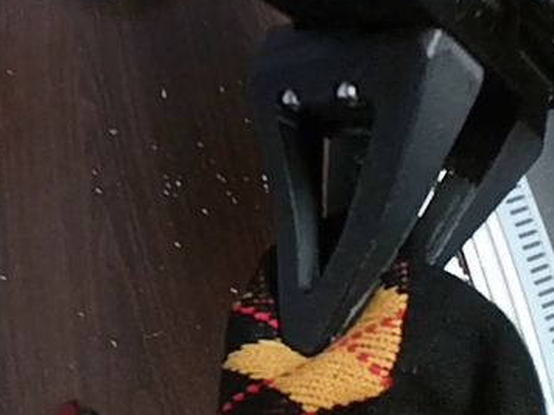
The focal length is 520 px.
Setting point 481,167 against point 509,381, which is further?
point 481,167

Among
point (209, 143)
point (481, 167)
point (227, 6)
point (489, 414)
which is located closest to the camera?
point (489, 414)

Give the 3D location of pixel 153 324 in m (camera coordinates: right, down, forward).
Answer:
(-0.117, 0.112, 0.483)

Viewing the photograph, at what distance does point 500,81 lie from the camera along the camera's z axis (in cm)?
11.7

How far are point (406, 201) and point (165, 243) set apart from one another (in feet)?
1.36

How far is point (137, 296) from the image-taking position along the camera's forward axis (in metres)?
0.49

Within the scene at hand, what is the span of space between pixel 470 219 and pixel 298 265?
0.04m

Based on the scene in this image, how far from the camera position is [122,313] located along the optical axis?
0.49 m

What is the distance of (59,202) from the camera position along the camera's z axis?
21.06 inches

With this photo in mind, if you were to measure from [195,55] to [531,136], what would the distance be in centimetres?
47.2

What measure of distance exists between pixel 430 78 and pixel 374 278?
0.149ft

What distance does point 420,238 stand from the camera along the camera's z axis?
125 millimetres

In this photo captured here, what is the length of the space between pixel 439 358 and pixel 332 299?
2.8cm

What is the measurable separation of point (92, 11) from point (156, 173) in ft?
0.81

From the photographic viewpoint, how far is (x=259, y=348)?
0.13 meters

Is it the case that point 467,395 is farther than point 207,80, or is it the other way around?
point 207,80

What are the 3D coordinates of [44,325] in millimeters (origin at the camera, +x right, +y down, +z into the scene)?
(-241, 127, 503)

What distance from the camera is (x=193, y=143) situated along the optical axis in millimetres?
522

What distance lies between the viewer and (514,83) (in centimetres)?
11.9

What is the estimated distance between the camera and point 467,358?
0.11 meters

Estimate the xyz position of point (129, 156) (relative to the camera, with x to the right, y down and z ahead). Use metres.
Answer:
(-0.154, -0.053, 0.532)

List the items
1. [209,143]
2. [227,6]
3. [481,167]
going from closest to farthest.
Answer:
[481,167] → [209,143] → [227,6]

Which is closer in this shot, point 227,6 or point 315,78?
point 315,78
